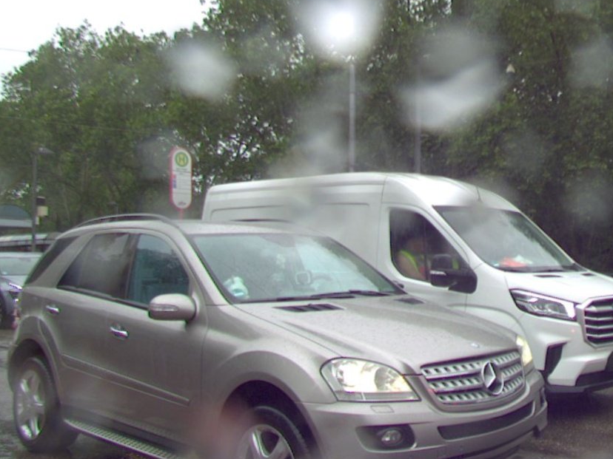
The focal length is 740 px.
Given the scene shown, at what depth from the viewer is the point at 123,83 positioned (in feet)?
179

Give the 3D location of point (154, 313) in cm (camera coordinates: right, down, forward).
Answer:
(-85, 47, 443)

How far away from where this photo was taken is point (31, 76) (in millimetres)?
67338

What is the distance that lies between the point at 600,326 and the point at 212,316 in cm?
365

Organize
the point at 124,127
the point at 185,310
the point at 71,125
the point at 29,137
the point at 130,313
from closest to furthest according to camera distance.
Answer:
1. the point at 185,310
2. the point at 130,313
3. the point at 124,127
4. the point at 71,125
5. the point at 29,137

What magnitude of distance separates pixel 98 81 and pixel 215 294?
208 ft

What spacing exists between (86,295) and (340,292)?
1826 millimetres

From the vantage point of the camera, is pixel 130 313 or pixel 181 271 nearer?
pixel 181 271

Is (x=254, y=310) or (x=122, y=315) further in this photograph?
(x=122, y=315)

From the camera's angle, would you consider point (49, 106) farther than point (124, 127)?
Yes

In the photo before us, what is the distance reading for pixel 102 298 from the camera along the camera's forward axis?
537 cm

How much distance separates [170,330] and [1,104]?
7704 cm

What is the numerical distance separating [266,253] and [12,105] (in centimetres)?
7804

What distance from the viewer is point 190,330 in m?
4.45

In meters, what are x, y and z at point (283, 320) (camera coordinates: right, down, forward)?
(-0.11, 0.48, 4.04)

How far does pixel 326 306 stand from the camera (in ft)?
13.7

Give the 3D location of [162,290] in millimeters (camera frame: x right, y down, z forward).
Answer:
(-831, 358, 4577)

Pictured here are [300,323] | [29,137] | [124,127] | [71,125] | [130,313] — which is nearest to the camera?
[300,323]

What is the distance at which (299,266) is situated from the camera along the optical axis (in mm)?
5780

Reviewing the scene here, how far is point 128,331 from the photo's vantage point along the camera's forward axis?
16.1 ft

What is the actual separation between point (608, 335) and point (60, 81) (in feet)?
218

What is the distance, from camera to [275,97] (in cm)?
4779

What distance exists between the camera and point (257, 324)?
13.2ft
